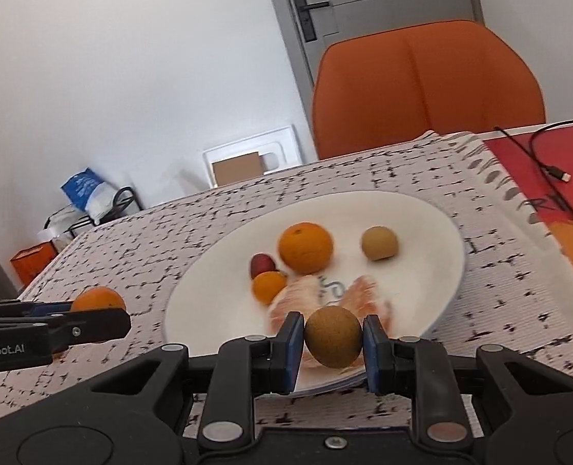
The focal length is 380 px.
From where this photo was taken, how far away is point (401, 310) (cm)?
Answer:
Its depth is about 22.4 cm.
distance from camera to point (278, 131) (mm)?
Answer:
1712 mm.
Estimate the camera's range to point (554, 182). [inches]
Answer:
Roughly 11.9 in from the viewpoint.
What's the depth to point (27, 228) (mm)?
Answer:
Depth: 2220 mm.
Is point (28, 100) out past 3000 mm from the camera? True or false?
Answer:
False.
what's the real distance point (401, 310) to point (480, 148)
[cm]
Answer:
approx 25.8 cm
